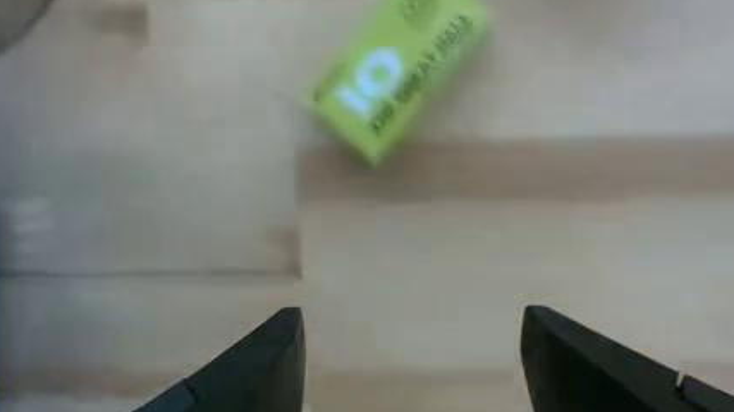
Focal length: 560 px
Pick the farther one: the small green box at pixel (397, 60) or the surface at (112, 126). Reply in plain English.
Given the small green box at pixel (397, 60) and the surface at (112, 126), the farther one from the lens is the surface at (112, 126).
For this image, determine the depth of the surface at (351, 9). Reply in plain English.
The range from the camera to the surface at (351, 9) is 18.2 centimetres.
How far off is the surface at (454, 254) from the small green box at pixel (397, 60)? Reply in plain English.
From the small green box at pixel (397, 60) to the surface at (454, 254) it is 6.8 centimetres.
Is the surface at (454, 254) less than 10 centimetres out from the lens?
No
